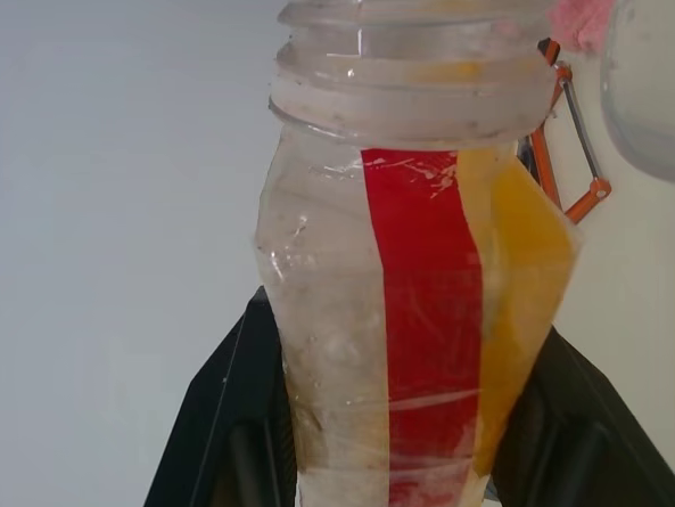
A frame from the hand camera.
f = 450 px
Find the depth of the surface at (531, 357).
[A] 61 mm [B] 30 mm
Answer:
A
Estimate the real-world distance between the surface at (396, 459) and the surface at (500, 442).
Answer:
17 mm
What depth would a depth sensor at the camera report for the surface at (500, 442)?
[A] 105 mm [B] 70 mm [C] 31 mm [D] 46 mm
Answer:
B
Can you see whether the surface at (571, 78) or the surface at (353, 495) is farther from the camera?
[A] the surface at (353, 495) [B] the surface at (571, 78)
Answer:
B
